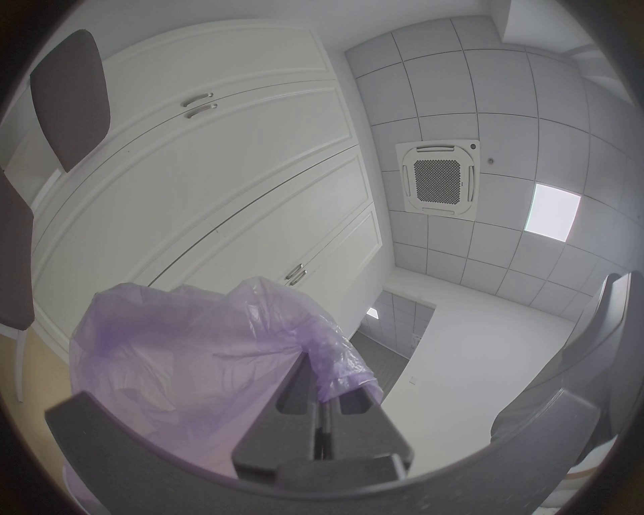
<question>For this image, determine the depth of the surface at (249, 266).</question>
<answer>Approx. 0.67 metres</answer>
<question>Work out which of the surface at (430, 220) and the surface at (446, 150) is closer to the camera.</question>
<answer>The surface at (446, 150)</answer>
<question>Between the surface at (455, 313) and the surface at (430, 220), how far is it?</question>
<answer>Approx. 1.36 metres</answer>
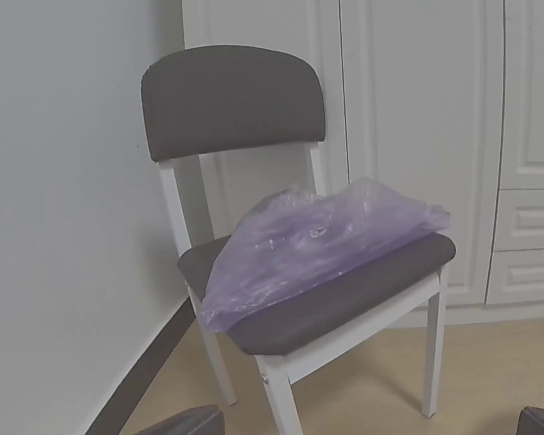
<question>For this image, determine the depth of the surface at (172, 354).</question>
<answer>Approx. 1.05 metres</answer>
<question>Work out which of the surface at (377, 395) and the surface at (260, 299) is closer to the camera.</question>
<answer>The surface at (260, 299)</answer>
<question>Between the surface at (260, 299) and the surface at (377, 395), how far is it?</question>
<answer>Approx. 0.56 metres</answer>
